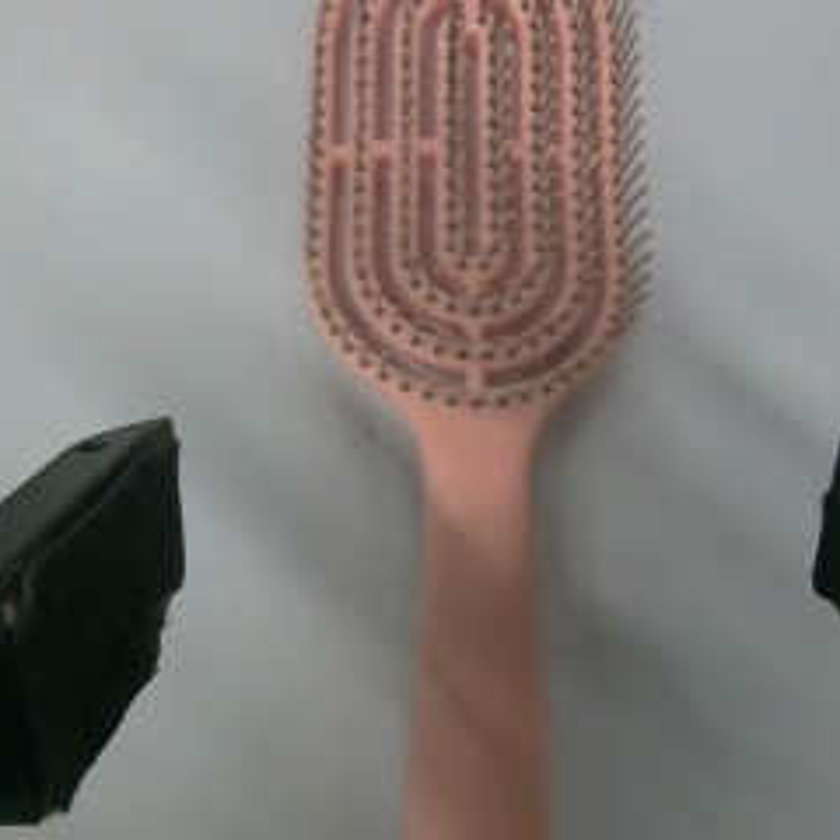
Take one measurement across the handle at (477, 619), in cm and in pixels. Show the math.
Physical size ~ 2.3 cm
Edge pixels: (421, 619), (537, 619)
Apparent size = 537 - 421 = 116 px
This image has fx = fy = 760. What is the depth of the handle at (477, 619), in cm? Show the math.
Distance = focal length * physical size / apparent size = 760 * 2.3 / 116 = 15.1 cm
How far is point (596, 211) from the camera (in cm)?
16.9
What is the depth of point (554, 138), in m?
0.172
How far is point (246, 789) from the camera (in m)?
0.156
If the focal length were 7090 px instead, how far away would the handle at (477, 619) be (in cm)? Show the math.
Distance = focal length * physical size / apparent size = 7090 * 2.3 / 116 = 140.6 cm
